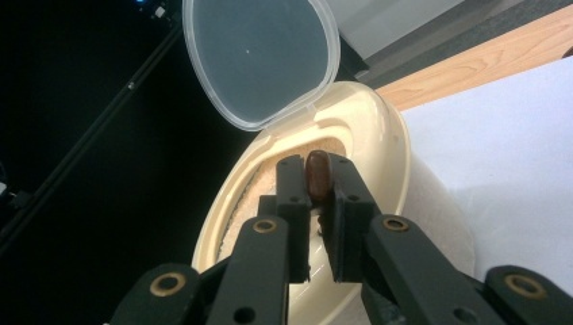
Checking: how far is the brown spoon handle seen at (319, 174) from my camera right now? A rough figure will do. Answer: 92 millimeters
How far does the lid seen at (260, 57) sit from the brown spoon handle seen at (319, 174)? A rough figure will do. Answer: 164 millimeters
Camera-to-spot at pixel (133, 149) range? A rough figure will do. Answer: 1120 millimeters
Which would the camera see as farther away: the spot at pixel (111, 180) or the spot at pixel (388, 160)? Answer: the spot at pixel (111, 180)
